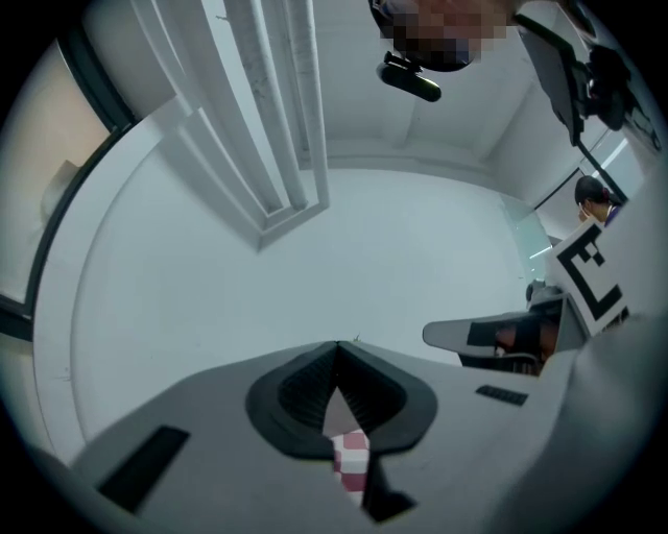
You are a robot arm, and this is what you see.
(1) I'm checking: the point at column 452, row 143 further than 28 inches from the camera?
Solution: yes
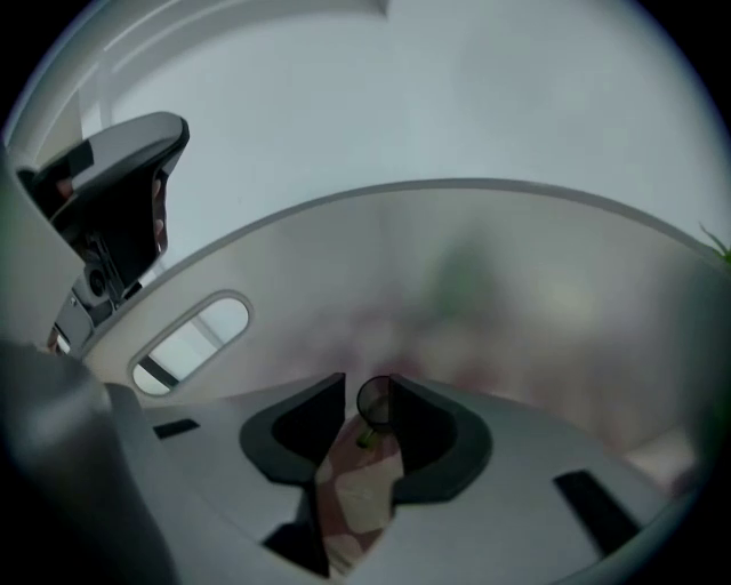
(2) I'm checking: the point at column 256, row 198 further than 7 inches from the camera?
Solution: yes
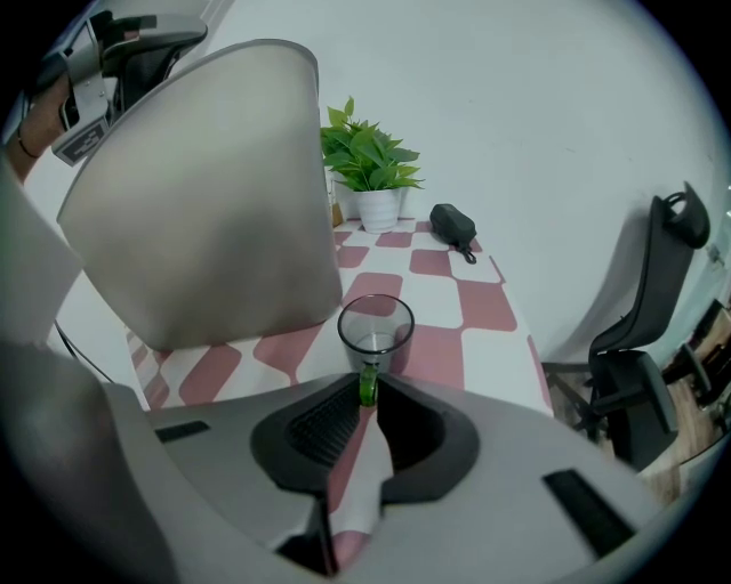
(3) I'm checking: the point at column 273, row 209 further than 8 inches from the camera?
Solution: no
